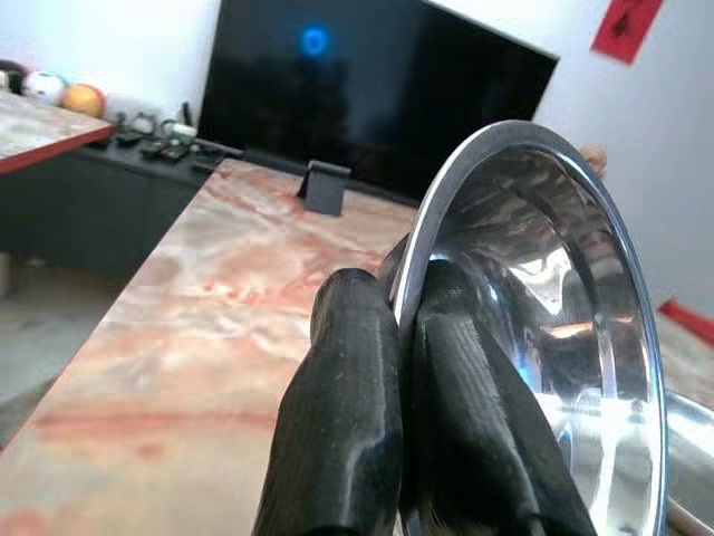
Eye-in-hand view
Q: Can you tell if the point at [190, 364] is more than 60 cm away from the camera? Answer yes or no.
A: No
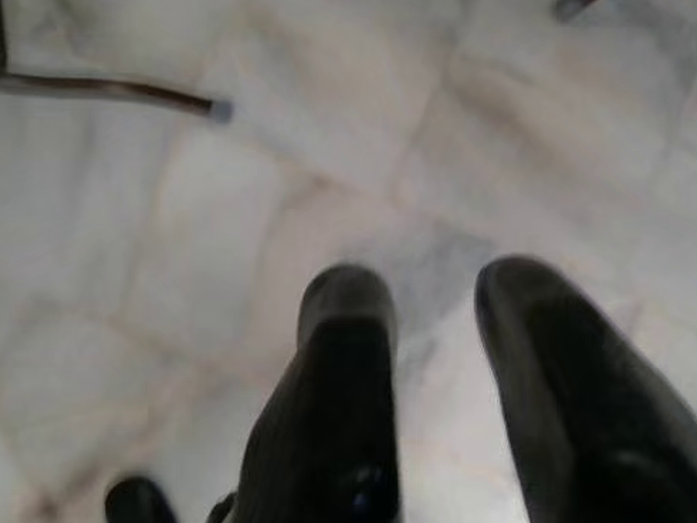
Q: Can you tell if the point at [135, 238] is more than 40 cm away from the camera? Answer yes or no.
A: Yes
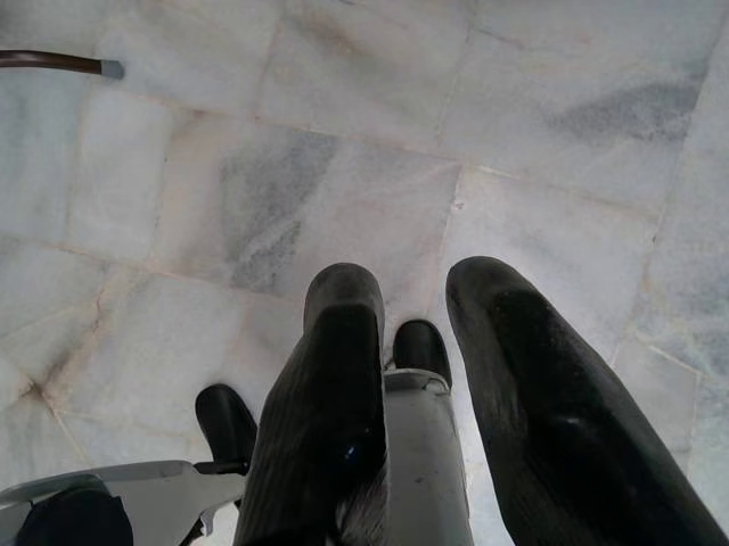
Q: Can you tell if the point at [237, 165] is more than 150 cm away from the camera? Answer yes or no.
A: No
